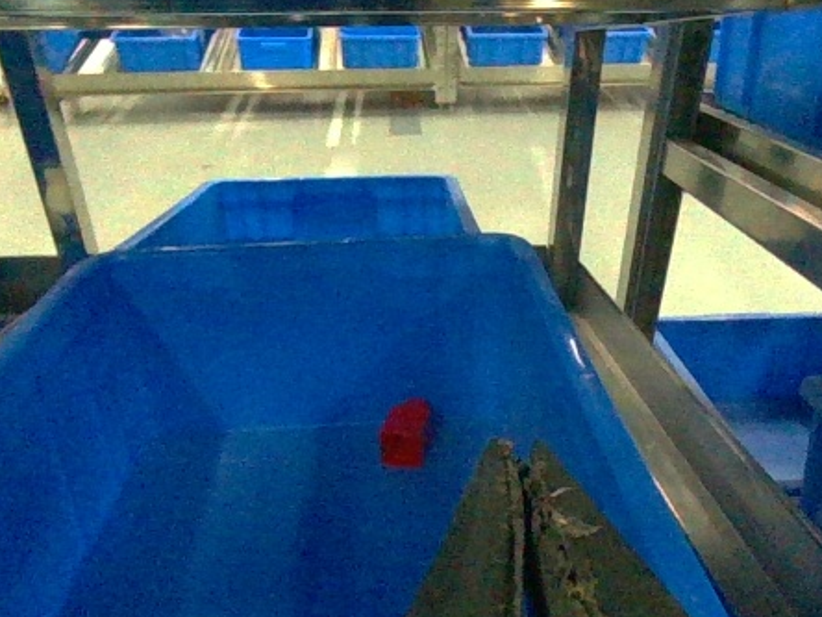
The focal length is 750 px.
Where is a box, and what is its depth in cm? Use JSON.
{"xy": [308, 210], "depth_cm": 100.3}
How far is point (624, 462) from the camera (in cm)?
31.2
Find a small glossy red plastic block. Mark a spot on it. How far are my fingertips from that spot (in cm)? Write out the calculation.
Where the fingertips would meet: at (506, 490), depth ≈ 10.1 cm
Small glossy red plastic block: at (406, 438), depth ≈ 57.2 cm
Forward = object depth - fingertip depth = 57.2 - 10.1 = 47.1 cm
Right of the fingertips ≈ -3.5 cm
Down from the fingertips ≈ 6.6 cm
Distance = √(forward² + right² + down²) = √(47.1² + (-3.5)² + 6.6²) = 47.7 cm
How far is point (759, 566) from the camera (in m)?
0.51
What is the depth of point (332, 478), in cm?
57.3
